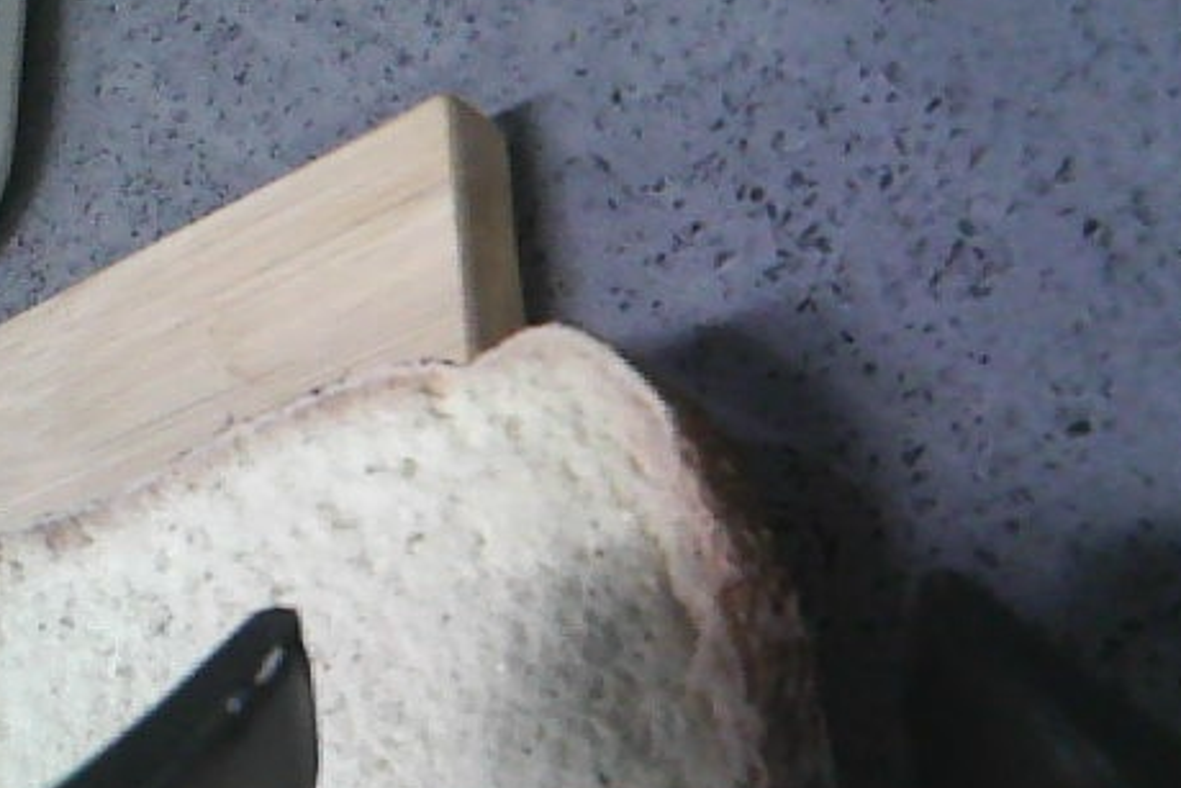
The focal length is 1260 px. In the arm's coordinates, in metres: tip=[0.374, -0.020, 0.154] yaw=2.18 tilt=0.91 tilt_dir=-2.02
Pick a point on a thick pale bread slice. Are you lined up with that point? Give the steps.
Thick pale bread slice: pixel (578, 773)
Where the gripper would land, going straight down: (745, 710)
Gap right in the image ≈ -0.021 m
Gap up in the image ≈ -0.005 m
Image right, in the arm's axes = (cos(yaw), sin(yaw)) = (cos(2.18), sin(2.18)) = (-0.572, 0.820)
Image up, in the arm's axes = (-sin(yaw), cos(yaw)) = (-0.820, -0.572)
Move = gap right · image right + gap up · image up = -0.021 · (-0.572, 0.820) + (-0.005) · (-0.820, -0.572) = (0.016, -0.014) m
Target = tip + move = (0.374, -0.020) + (0.016, -0.014) = (0.390, -0.034) m
Distance to move = √(0.016² + (-0.014)²) = 0.021 m
Lined up (within 0.02 m)? 0.021 ≥ 0.02, so no
